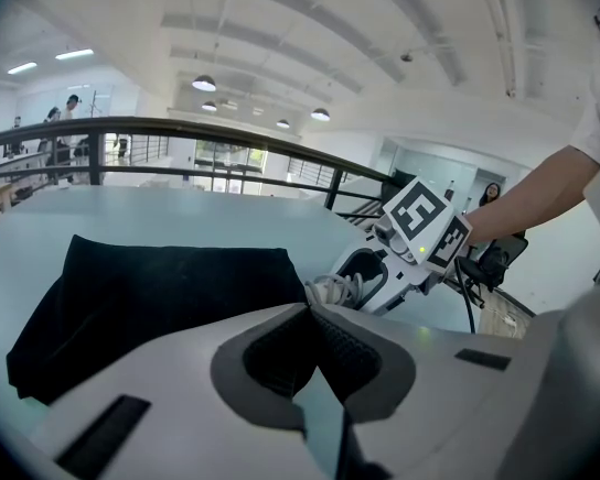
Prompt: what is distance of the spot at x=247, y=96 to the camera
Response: I'd estimate 4.63 meters.

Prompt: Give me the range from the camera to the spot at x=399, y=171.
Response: Looks like 1.32 meters.

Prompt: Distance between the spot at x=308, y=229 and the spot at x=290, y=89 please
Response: Close to 6.47 meters.

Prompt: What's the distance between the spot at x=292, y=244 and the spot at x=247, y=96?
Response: I'd say 6.93 meters.

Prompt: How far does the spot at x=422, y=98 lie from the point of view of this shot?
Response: I'd say 2.64 meters.

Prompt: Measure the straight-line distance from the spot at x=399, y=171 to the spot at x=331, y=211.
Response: Roughly 1.08 meters in a straight line.

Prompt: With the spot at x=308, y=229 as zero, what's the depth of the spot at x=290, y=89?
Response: by 3.93 meters

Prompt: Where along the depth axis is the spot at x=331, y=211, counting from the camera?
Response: Close to 0.76 meters.

